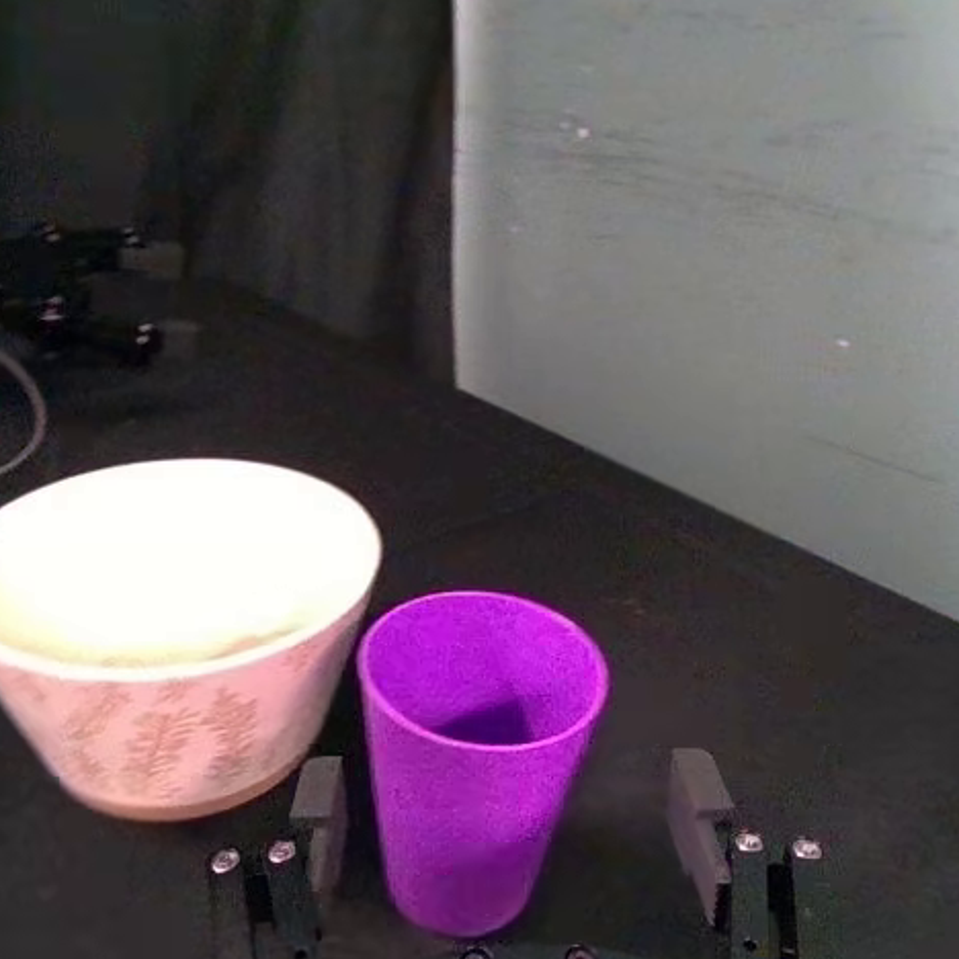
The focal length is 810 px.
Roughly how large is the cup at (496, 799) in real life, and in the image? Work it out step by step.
Real size ~ 9.4 cm
Endpoints: (474, 593), (510, 921)
Apparent size = sqrt((510 - 474)**2 + (921 - 593)**2) = 330 px
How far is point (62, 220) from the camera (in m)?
0.805
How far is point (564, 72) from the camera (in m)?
0.826
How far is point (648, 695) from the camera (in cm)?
32.7
